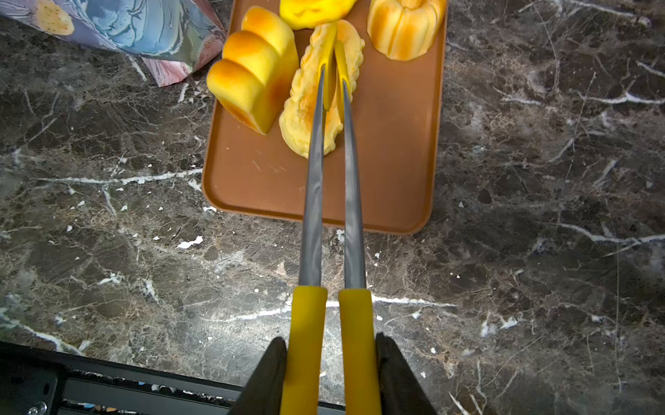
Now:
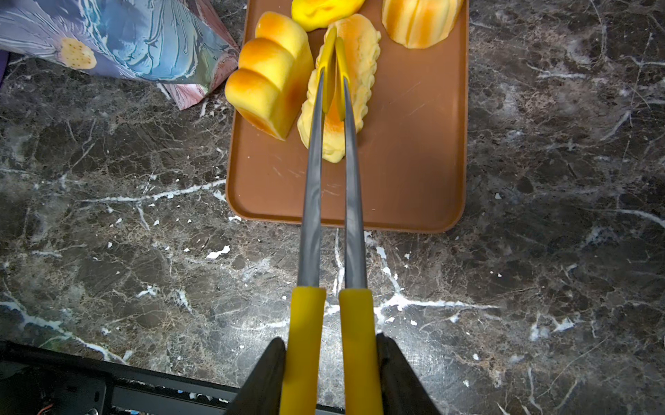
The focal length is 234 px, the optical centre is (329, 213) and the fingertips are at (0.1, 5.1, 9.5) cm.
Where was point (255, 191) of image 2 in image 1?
[232, 183]
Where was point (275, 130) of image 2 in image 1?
[257, 124]
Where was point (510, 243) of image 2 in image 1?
[469, 248]
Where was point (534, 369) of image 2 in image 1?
[482, 362]
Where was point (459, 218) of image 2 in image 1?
[426, 222]
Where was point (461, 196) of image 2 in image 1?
[429, 202]
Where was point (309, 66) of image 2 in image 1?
[293, 65]
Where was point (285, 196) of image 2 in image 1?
[263, 190]
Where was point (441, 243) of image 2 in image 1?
[409, 245]
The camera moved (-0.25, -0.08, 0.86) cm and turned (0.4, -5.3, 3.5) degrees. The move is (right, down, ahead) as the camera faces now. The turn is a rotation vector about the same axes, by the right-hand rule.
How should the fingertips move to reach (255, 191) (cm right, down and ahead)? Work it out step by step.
Match in image 1: (232, 183)
Lens distortion: small
Corrected for the turn = (232, 183) rotated by (-0.4, 5.3, -3.5) degrees = (255, 191)
Shift in x = 255 - 255 = 0 px, too small to triangulate
Depth ≈ 28.3 cm
Right of the camera ≈ -9.0 cm
Down from the camera ≈ -2.5 cm
From the fingertips = (right, down, depth) - fingertips = (-9.0, -2.5, 28.3) - (0.1, 5.1, 9.5) = (-9.1, -7.6, 18.8) cm
Between the fingers? no
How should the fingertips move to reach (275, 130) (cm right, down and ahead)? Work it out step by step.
Match in image 1: (257, 124)
Lens distortion: small
Corrected for the turn = (257, 124) rotated by (-0.4, 5.3, -3.5) degrees = (275, 132)
Shift in y = 132 - 130 = 2 px, too small to triangulate
Depth ≈ 25.9 cm
Right of the camera ≈ -5.9 cm
Down from the camera ≈ -8.6 cm
From the fingertips = (right, down, depth) - fingertips = (-5.9, -8.6, 25.9) - (0.1, 5.1, 9.5) = (-6.0, -13.7, 16.4) cm
Between the fingers? no
